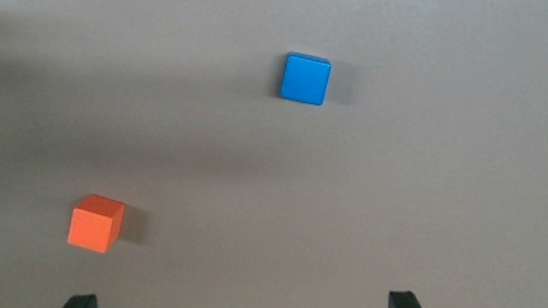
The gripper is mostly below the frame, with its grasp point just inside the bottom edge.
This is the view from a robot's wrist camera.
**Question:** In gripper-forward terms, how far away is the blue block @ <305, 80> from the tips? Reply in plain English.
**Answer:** Approximately 400 millimeters.

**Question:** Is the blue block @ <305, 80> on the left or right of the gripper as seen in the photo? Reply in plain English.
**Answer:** Right.

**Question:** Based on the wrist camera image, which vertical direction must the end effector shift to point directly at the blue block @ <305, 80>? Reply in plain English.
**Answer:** Go up.

